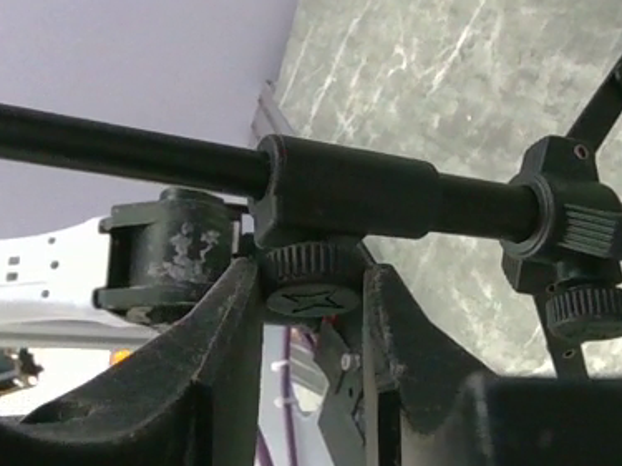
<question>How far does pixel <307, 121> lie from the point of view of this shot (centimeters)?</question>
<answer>61cm</answer>
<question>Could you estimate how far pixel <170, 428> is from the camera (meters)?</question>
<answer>0.07m</answer>
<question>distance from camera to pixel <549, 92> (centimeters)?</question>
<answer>31cm</answer>
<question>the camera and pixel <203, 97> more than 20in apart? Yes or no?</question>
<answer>yes</answer>
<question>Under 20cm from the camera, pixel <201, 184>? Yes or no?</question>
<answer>yes</answer>
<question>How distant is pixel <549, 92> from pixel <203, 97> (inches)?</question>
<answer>18in</answer>
